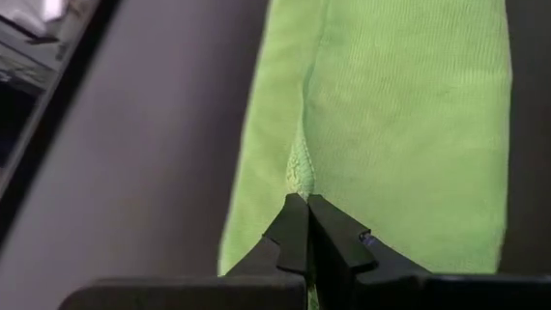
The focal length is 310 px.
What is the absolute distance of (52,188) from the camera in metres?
0.360

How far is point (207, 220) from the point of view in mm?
251

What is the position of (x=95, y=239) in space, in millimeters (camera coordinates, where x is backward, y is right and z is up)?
(-301, -176, -82)

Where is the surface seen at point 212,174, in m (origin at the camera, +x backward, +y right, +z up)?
(-0.265, -0.054, -0.016)

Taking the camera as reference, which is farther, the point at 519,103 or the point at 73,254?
the point at 73,254

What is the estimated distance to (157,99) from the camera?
332 mm

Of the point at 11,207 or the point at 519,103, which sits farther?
the point at 11,207

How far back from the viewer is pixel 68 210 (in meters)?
0.335

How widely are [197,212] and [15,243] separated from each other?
25.9 centimetres

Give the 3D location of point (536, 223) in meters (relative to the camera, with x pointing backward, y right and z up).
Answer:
(-0.160, 0.135, -0.036)

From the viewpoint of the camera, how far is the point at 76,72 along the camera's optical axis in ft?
1.378

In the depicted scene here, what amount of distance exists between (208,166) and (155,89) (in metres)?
0.130

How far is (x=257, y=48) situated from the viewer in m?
0.291

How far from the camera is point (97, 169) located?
33.6 centimetres

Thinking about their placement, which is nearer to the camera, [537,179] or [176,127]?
[537,179]

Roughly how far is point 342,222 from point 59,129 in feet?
1.426

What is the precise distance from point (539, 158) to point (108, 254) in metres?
0.333

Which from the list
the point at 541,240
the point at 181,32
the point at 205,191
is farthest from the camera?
the point at 181,32

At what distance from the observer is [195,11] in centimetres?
35.6

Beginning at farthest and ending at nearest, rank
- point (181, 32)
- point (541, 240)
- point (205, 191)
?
1. point (181, 32)
2. point (205, 191)
3. point (541, 240)

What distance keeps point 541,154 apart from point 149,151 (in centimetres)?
30.5

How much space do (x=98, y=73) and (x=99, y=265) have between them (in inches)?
9.79

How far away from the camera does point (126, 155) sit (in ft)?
1.061
